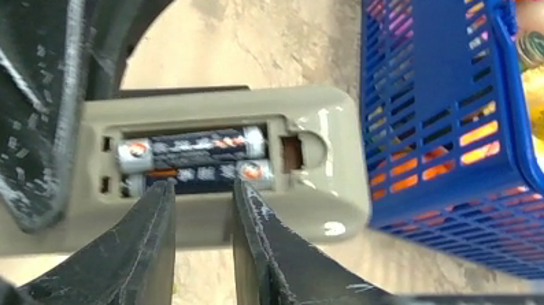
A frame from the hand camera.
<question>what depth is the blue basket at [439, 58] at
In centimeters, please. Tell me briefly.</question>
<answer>Looking through the camera, the blue basket at [439, 58] is about 46cm away.</answer>
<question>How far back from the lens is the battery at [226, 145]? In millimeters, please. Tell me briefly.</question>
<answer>The battery at [226, 145] is at a depth of 157mm.</answer>
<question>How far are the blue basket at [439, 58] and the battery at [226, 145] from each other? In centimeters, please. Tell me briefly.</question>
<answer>The straight-line distance between the blue basket at [439, 58] and the battery at [226, 145] is 37cm.</answer>
